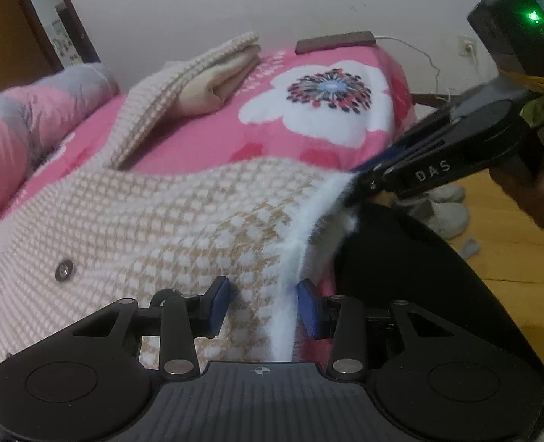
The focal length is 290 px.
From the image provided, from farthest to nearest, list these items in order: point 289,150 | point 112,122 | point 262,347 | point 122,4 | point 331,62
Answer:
point 122,4 → point 112,122 → point 331,62 → point 289,150 → point 262,347

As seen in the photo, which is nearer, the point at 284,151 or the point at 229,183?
the point at 229,183

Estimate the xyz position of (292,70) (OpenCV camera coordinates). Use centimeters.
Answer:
(3.6, -24.9, 43.1)

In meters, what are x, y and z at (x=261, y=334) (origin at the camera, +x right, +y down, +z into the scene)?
(-0.005, 0.060, 0.144)

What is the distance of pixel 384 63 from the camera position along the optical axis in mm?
434

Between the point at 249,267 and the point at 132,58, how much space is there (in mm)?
1882

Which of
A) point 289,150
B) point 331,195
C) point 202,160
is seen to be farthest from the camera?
point 202,160

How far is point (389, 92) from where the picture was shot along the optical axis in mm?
366

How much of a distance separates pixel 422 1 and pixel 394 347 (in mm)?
1305

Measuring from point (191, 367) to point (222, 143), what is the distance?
29.5 cm

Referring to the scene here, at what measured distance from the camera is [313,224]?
0.17 m

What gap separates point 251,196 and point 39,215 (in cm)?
37.2

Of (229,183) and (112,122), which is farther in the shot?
(112,122)

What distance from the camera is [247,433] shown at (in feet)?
0.14

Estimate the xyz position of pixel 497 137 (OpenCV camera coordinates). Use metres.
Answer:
(0.113, -0.041, 0.105)

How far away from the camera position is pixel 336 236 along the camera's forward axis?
0.602 feet

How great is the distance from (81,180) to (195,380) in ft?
1.18

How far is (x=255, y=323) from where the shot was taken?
0.15 meters

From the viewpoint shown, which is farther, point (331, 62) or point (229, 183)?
point (331, 62)

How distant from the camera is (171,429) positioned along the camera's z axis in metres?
0.04

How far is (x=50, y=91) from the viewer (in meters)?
0.67

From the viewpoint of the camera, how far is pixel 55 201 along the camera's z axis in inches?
13.06

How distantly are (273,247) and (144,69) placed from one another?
1839mm
